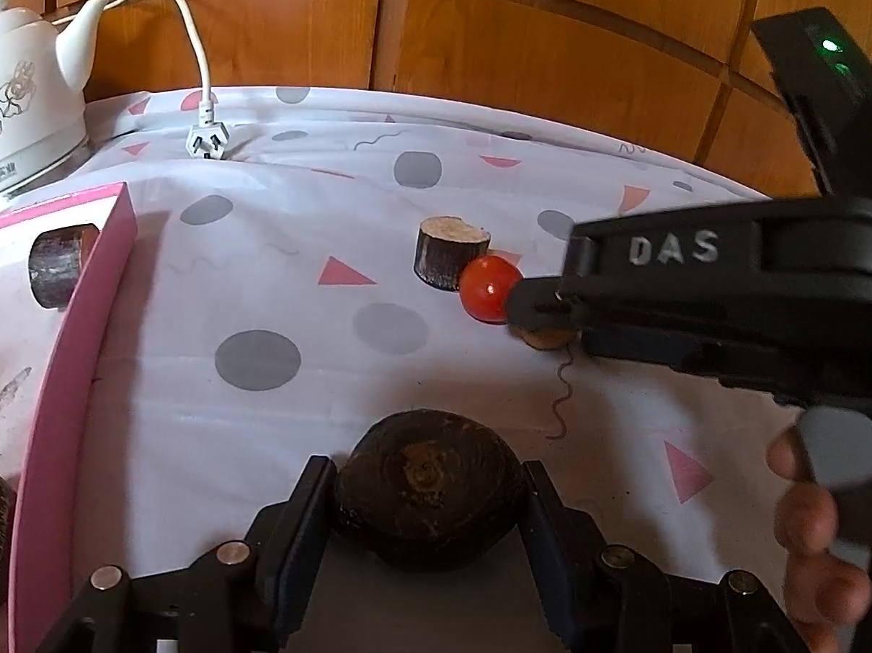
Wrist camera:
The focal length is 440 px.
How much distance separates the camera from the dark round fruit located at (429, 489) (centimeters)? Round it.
10cm
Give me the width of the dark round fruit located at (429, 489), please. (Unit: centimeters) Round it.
4cm
